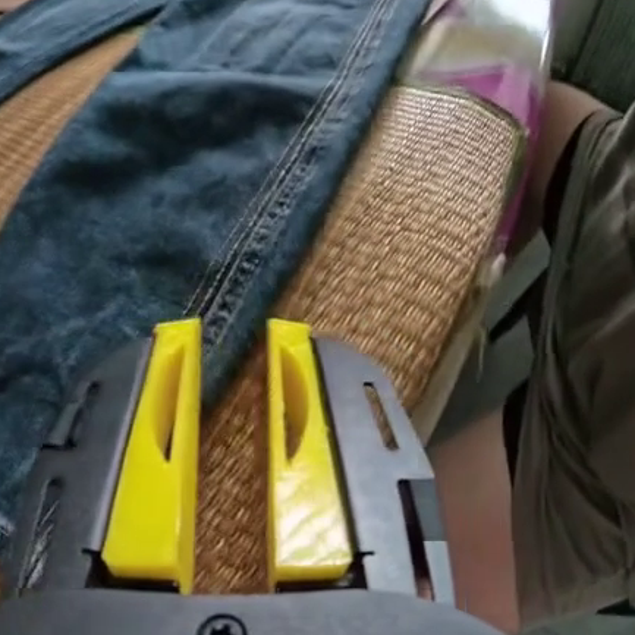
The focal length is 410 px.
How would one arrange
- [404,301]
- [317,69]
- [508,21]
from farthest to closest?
[508,21] > [317,69] > [404,301]

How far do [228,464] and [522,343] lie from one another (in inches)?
39.79

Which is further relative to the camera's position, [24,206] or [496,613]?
[496,613]

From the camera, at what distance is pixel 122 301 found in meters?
0.196

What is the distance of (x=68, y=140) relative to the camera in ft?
0.769

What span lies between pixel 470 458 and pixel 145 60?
47.8 centimetres

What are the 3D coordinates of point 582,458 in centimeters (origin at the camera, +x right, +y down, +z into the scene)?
(23.2, 11.7, 30.9)

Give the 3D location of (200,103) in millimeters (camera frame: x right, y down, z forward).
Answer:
(-74, -143, 245)

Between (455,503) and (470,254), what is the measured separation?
26.4 centimetres

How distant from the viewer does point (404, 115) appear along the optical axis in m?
0.270

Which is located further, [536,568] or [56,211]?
[536,568]

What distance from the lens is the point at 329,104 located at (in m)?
0.260

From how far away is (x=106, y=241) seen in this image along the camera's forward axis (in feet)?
0.688

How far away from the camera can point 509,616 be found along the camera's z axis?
302 mm

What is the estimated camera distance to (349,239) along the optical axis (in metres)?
0.214

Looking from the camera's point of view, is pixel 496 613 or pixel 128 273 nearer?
pixel 128 273

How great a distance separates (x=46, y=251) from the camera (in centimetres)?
20.6

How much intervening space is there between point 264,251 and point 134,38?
0.310 metres

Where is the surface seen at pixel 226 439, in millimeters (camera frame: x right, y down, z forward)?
(-38, 53, 170)

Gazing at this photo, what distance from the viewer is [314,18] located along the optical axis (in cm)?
32.4

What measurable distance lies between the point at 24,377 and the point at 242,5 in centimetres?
39.5

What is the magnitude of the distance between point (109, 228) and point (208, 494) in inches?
6.19

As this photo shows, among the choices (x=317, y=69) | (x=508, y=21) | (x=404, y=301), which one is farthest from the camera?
(x=508, y=21)
